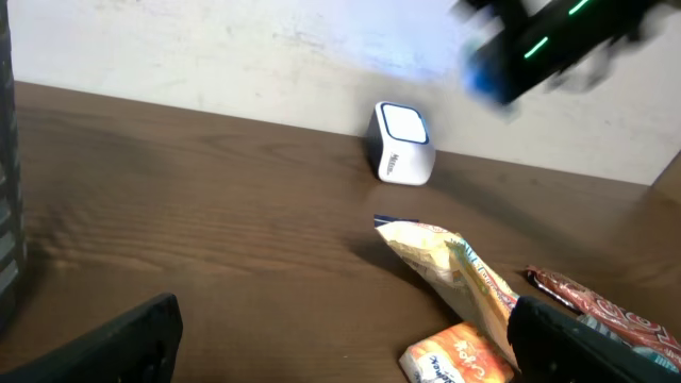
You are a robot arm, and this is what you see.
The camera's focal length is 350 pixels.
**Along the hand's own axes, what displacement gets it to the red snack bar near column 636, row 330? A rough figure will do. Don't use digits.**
right by three hundred eleven millimetres, down by two hundred eighteen millimetres, forward by one hundred ninety millimetres

